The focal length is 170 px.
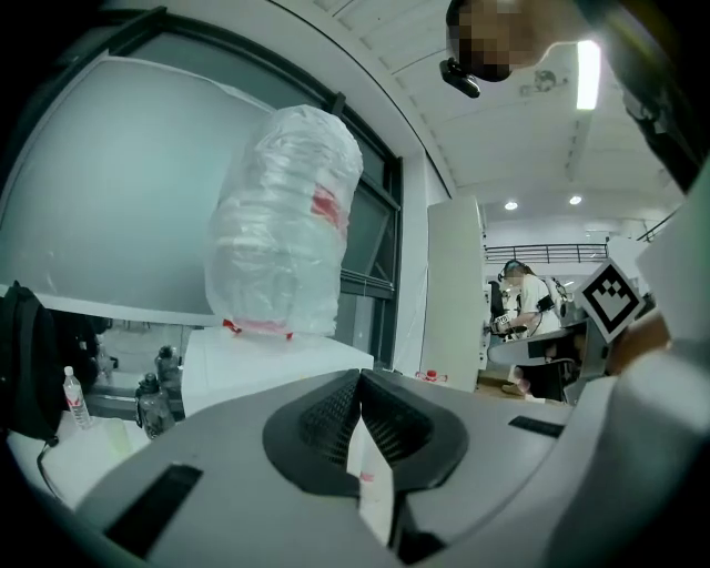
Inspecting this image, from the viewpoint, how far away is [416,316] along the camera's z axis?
4.368ft

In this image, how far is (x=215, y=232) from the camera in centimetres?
19.8

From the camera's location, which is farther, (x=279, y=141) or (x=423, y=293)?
(x=423, y=293)

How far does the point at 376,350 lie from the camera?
150.0 cm

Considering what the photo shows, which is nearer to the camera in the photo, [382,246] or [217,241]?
[217,241]

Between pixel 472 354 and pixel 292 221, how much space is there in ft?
4.459

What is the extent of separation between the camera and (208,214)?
22.04 inches

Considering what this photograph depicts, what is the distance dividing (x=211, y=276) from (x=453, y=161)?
2823 millimetres

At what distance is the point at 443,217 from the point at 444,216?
1.4 cm

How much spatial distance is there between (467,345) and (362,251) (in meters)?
1.115

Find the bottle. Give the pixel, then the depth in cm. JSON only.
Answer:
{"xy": [286, 240], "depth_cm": 20.6}

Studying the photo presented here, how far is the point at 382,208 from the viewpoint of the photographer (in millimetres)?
1531

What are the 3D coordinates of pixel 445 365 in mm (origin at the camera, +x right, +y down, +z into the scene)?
(676, 618, 1118)

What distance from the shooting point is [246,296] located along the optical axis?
0.184 metres

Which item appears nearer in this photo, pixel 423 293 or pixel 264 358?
pixel 264 358

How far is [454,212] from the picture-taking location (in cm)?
123.0

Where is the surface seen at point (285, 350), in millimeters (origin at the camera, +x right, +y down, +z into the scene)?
(-111, 102, 240)

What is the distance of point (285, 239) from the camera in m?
0.205
